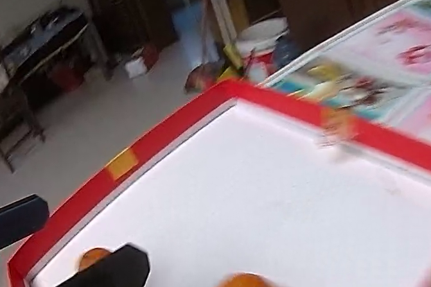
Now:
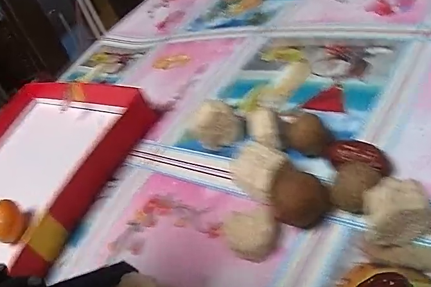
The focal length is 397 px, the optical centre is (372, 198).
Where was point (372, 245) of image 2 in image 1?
out of view
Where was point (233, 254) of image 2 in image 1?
out of view
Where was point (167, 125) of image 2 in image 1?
out of view
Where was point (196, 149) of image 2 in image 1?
out of view
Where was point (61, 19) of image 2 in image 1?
out of view
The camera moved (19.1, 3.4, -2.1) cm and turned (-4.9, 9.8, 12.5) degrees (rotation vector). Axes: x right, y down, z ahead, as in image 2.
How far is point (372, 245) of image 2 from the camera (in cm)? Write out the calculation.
Match in image 1: out of view, so can't triangulate
Estimated depth ≈ 16.6 cm
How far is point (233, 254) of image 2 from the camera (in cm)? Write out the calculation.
Match in image 1: out of view, so can't triangulate
Estimated depth ≈ 17.5 cm
